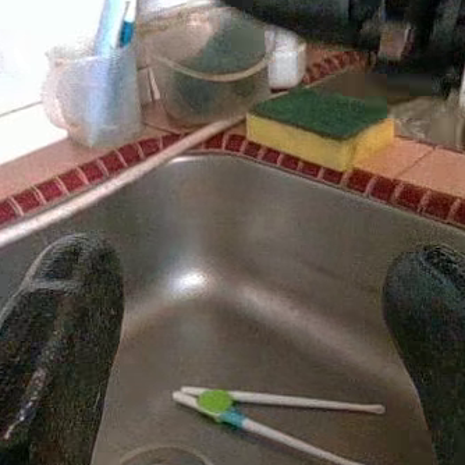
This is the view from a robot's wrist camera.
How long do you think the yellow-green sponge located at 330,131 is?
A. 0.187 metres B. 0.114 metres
B. 0.114 metres
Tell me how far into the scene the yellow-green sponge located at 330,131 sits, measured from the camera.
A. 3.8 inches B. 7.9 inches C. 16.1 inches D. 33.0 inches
C. 16.1 inches
